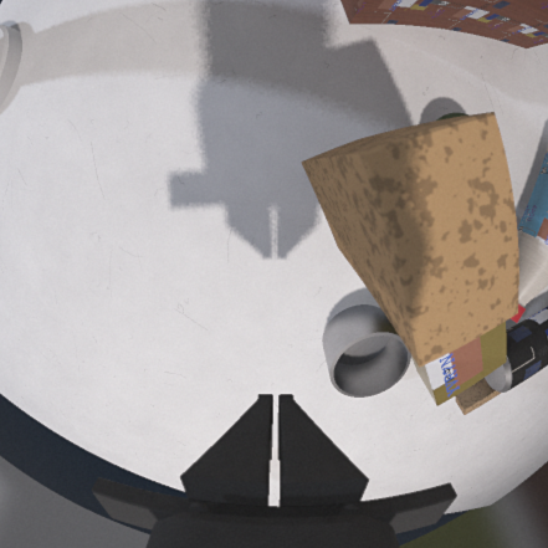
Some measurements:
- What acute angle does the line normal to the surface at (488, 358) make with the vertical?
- 0 degrees
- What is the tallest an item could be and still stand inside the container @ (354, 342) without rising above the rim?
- 3.4 cm
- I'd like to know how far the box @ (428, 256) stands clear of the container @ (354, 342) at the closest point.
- 4.5 cm
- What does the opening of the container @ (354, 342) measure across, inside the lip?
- 5.2 cm
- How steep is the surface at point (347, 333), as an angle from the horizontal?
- 90 degrees
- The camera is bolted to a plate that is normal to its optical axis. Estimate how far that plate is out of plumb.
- 68 degrees
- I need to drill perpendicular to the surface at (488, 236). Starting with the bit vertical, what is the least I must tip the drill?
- 0 degrees
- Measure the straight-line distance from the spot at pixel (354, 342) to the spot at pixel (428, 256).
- 11.4 cm
